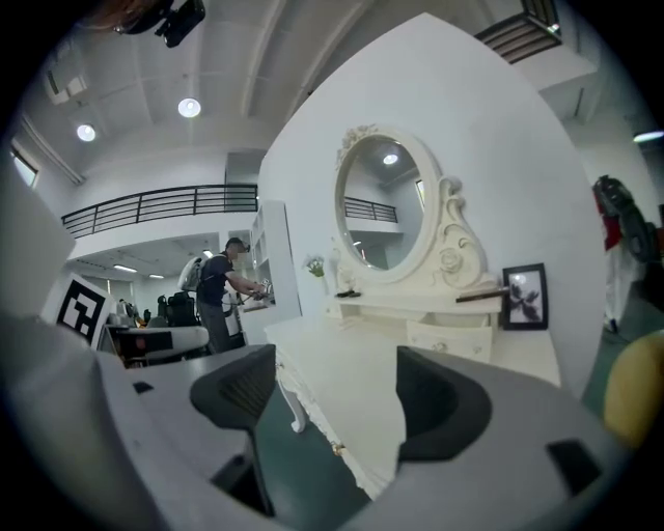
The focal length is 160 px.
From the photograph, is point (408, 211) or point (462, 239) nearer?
point (462, 239)

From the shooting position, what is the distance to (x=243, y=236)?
10.671 feet

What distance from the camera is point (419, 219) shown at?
467 mm

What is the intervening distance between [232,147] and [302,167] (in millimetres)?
3925

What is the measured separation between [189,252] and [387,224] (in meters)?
4.714

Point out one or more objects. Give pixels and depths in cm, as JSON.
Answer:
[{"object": "small drawer", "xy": [448, 337], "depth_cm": 22.5}]

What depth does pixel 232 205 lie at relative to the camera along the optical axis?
10.601 feet

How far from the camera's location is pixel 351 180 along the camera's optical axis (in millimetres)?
722

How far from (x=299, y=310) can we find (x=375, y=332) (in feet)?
4.053

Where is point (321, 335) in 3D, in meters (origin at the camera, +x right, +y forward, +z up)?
(-0.044, 0.541, -0.247)

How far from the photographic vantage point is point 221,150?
309.5 cm

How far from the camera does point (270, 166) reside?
2.262 m

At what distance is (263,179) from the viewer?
9.354ft

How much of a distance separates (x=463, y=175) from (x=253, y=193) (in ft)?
14.718

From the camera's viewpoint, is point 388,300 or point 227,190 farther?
point 227,190

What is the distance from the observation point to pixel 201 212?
2.829 meters

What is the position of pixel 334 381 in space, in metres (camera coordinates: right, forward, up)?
(0.003, 0.272, -0.227)

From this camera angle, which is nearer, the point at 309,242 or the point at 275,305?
the point at 309,242
